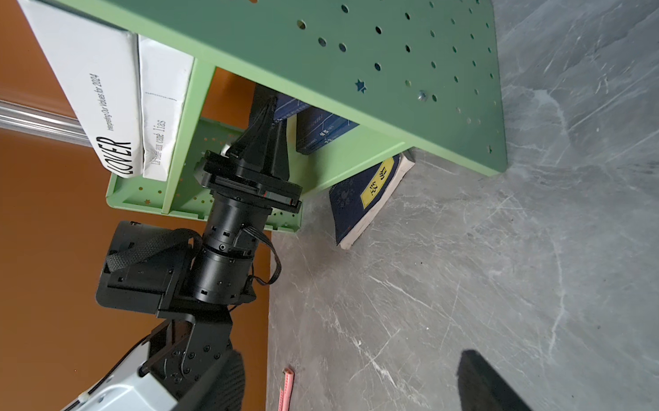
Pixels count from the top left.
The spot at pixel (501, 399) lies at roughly 0.070 meters from the camera.
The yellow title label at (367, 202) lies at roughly 0.463 meters from the camera.
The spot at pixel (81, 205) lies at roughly 0.748 meters from the camera.
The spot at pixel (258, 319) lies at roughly 0.819 meters from the camera.
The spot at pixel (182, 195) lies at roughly 0.591 meters from the camera.
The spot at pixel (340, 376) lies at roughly 0.474 meters from the camera.
